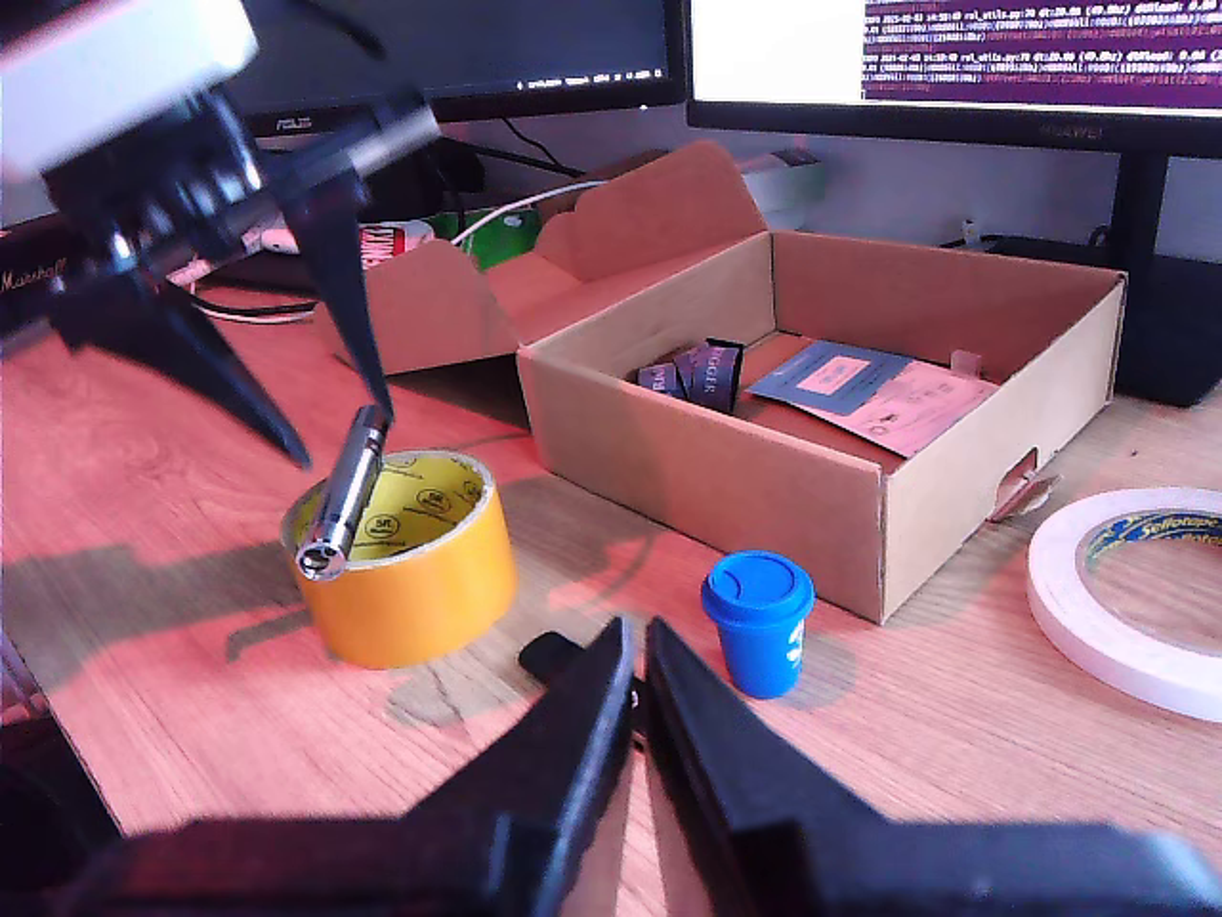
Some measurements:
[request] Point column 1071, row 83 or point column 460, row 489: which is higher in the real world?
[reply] point column 1071, row 83
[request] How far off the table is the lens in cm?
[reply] 23.0
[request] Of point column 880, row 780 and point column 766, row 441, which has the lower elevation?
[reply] point column 880, row 780
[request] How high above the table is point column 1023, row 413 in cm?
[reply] 4.2
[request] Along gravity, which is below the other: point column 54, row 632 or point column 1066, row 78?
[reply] point column 54, row 632
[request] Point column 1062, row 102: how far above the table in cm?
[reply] 12.4
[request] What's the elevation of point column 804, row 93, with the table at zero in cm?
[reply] 12.6
